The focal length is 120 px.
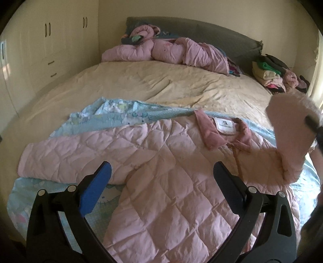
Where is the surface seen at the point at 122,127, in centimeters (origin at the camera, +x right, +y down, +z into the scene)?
(-11.3, -0.4, 34.8)

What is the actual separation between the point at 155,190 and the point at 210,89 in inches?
26.61

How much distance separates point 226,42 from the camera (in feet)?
4.17

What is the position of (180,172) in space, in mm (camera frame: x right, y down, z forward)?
(46, 100, 274)

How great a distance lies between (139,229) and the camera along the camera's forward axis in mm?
164

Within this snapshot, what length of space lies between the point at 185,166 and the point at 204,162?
2.26 inches

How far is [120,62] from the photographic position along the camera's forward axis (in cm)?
108.5

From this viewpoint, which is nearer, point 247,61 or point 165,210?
point 165,210

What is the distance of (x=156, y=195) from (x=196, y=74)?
3.121 ft

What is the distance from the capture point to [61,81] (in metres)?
1.38

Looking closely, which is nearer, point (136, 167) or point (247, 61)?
point (136, 167)

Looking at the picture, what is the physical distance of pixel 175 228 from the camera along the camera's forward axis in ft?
0.56

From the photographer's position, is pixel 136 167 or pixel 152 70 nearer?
pixel 136 167

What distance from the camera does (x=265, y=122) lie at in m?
0.52

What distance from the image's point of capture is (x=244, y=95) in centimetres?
74.8

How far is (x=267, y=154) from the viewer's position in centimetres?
31.9

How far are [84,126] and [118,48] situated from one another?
41.69 inches

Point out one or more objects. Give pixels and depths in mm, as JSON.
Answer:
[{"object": "pink quilted jacket", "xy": [161, 162], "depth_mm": 287}]
